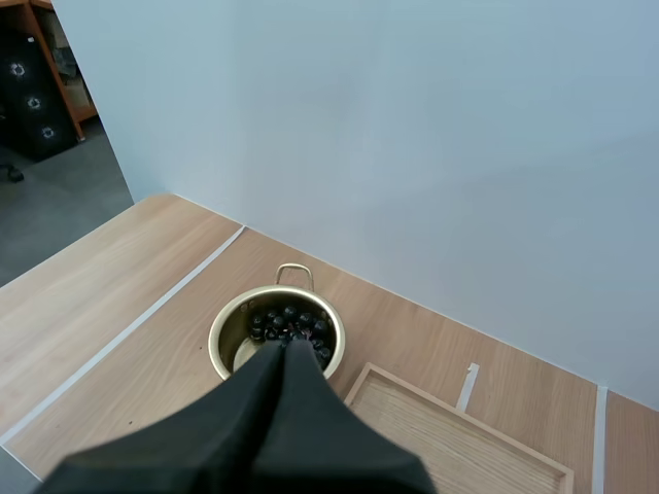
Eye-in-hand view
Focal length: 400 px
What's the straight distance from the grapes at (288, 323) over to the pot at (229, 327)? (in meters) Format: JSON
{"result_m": 0.078}
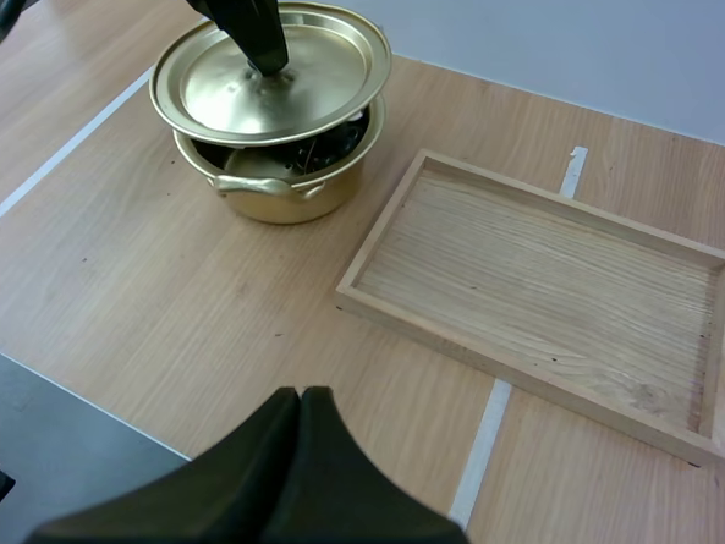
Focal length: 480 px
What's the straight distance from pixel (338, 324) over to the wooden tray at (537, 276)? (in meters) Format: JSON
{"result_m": 0.157}
